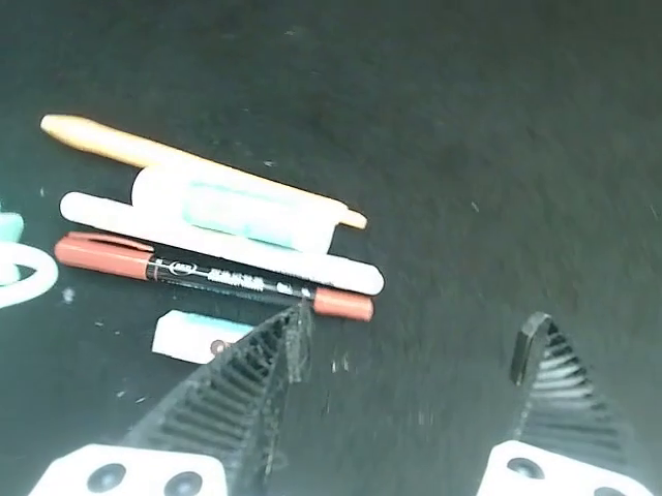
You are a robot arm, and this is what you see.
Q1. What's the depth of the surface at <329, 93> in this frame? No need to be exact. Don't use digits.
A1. Twenty-three centimetres

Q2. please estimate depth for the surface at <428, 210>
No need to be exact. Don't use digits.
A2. Twenty-four centimetres

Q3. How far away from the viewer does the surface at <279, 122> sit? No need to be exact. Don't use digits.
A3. Twenty-three centimetres

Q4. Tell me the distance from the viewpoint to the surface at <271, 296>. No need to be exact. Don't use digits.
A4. Twenty-two centimetres

